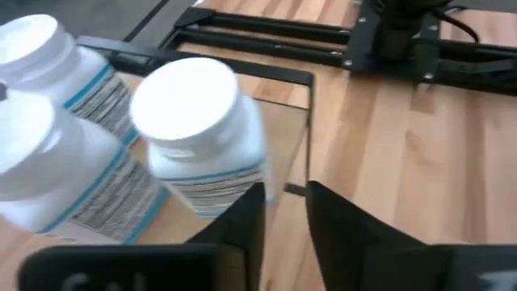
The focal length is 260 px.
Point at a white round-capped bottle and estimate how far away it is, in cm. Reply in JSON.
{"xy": [81, 195], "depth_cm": 10.8}
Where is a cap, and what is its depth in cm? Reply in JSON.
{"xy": [174, 124], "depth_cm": 9.8}
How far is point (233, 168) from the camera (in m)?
0.114
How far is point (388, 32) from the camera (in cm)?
34.1
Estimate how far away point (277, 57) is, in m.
0.440
